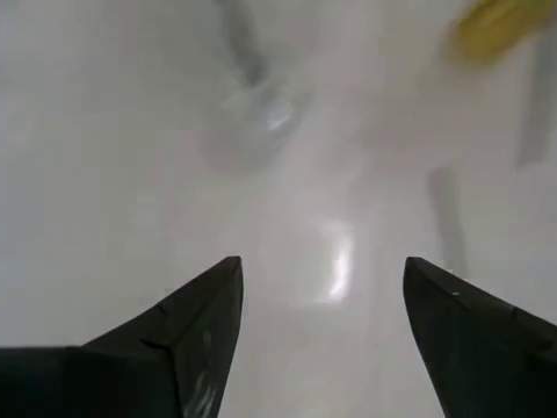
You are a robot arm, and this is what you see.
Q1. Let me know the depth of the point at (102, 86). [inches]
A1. 12.9 inches

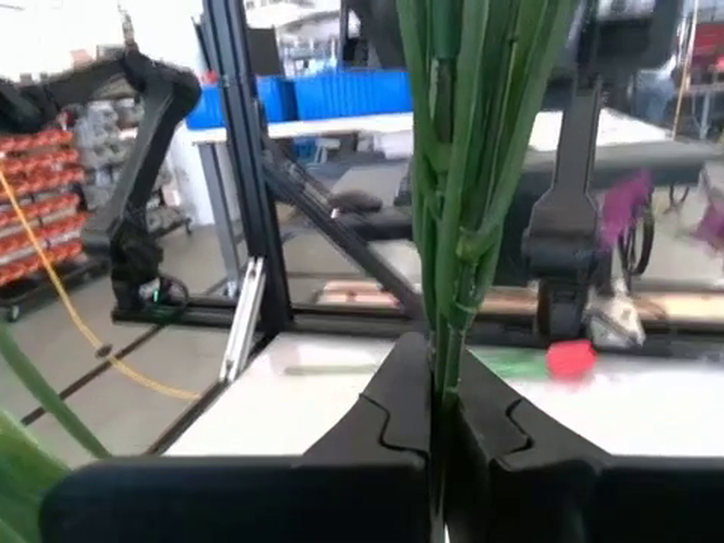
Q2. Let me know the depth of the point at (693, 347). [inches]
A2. 20.1 inches

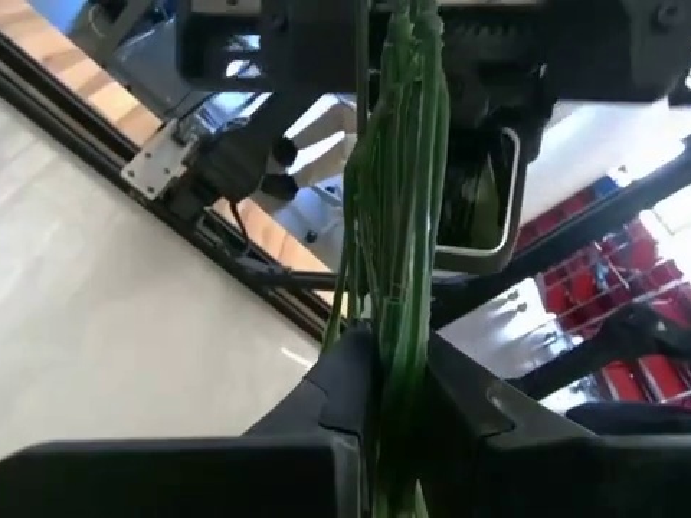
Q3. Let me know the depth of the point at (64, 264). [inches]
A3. 18.4 inches

